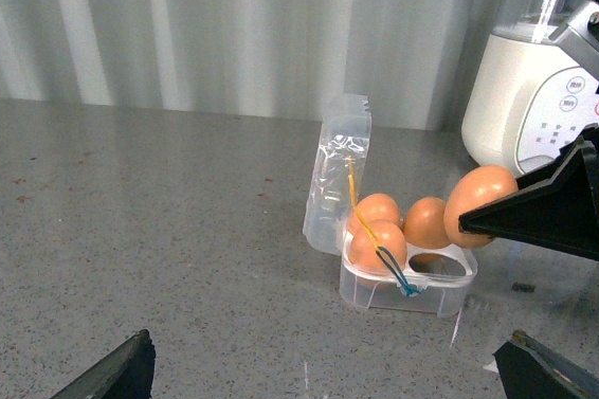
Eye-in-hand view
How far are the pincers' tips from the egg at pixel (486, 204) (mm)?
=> 198mm
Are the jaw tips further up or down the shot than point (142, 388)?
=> up
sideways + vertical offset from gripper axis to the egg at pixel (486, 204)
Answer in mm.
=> 112mm right, then 31mm down
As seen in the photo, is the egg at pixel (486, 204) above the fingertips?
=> yes
